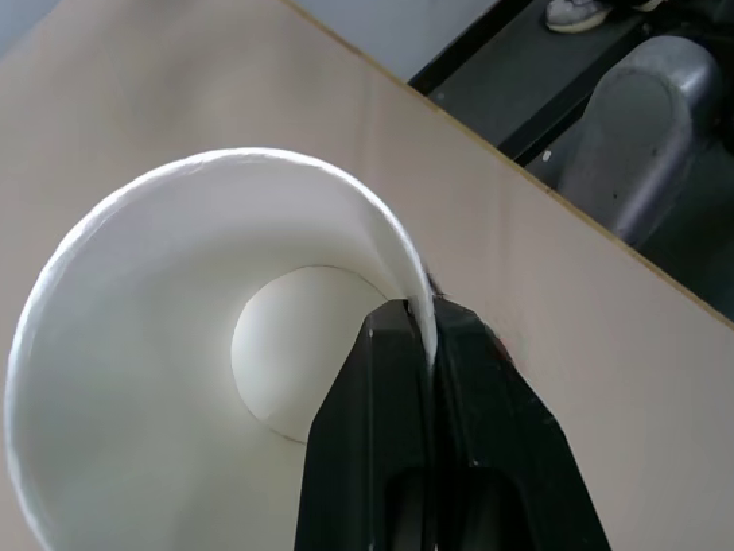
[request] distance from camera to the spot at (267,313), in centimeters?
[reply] roughly 14.2 centimeters
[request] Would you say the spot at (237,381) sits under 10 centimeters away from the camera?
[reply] no
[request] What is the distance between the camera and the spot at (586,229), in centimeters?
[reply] roughly 25.7 centimeters
